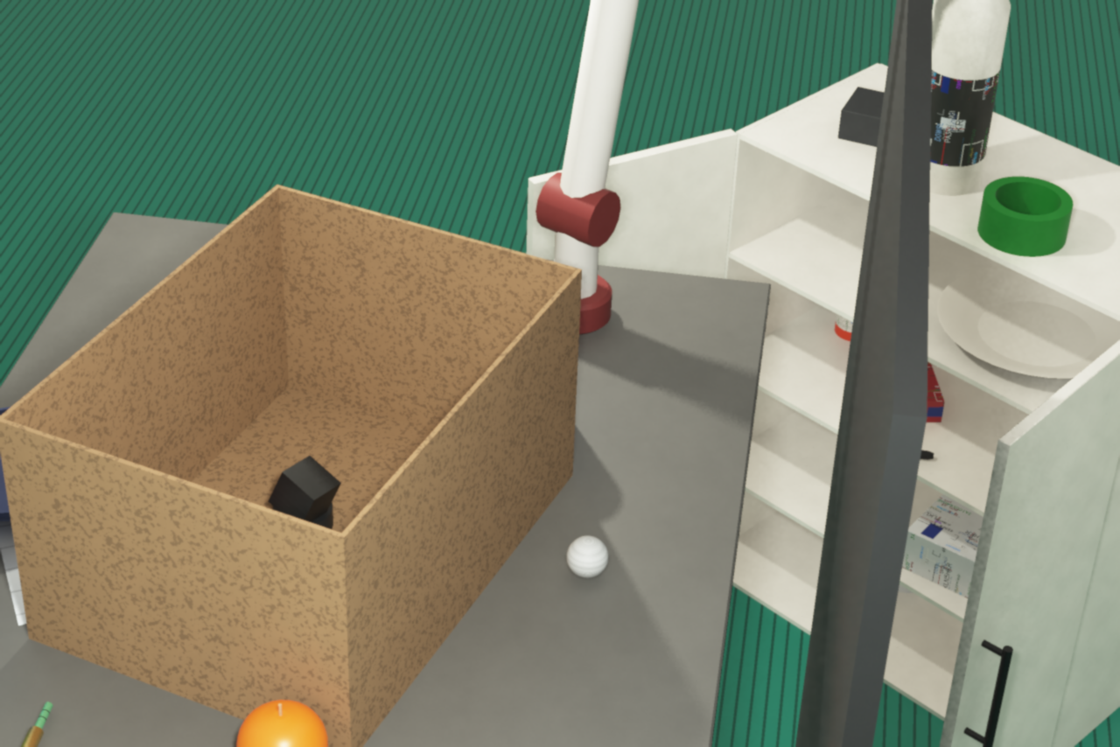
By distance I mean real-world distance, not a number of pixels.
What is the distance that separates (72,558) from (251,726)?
0.665 ft

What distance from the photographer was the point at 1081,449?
2274mm

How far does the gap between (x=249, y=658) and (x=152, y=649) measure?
9.5 centimetres

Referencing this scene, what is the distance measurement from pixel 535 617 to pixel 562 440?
179mm

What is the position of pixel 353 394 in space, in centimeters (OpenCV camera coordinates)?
(-19.3, 1.9, 194.8)

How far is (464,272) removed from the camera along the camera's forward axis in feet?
5.948

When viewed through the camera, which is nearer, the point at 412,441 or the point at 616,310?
the point at 412,441

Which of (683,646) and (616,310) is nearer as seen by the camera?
(683,646)

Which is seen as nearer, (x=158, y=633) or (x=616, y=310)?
(x=158, y=633)

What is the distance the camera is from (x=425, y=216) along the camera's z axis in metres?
3.805

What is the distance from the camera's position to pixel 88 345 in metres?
1.644

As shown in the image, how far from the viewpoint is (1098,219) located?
2475mm

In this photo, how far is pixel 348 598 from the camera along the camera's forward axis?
1.498 meters

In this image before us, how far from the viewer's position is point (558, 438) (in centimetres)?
182.4

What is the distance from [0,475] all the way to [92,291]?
12.21 inches

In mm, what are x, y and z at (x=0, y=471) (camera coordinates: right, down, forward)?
(-499, 87, 1857)

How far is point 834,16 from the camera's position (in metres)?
4.558
